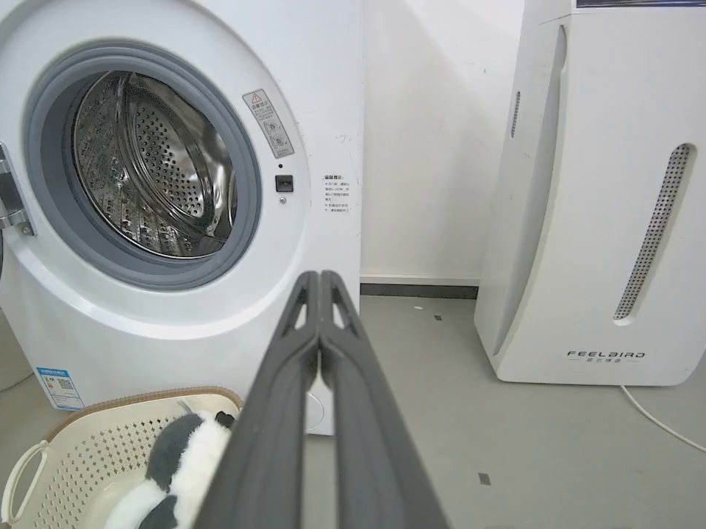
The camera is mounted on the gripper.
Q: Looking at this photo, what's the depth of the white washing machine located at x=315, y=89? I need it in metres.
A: 0.382
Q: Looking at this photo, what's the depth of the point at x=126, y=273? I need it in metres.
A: 0.516
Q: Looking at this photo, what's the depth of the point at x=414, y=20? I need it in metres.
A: 0.775
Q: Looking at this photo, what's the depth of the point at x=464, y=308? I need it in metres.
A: 1.054
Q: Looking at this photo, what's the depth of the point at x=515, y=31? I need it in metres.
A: 0.787
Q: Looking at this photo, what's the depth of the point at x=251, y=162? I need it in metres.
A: 0.436
